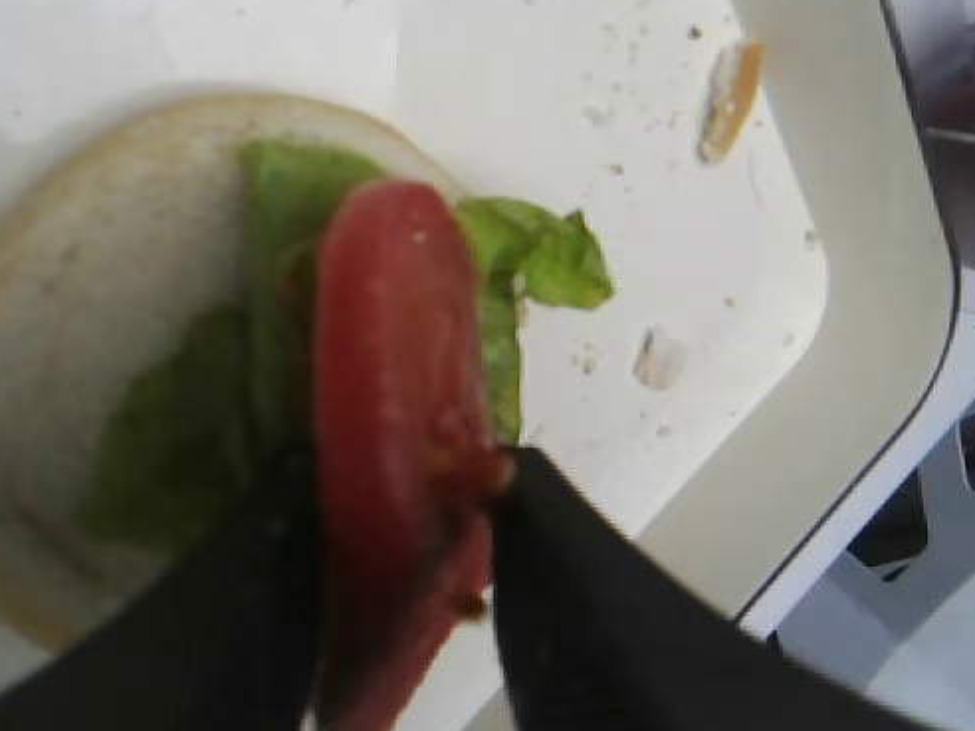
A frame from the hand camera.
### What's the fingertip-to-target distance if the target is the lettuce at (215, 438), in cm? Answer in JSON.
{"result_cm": 3.2}

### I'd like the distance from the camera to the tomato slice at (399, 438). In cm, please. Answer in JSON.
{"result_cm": 9.9}

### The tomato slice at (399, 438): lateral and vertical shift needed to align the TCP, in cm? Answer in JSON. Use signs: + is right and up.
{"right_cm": -0.2, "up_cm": 2.0}

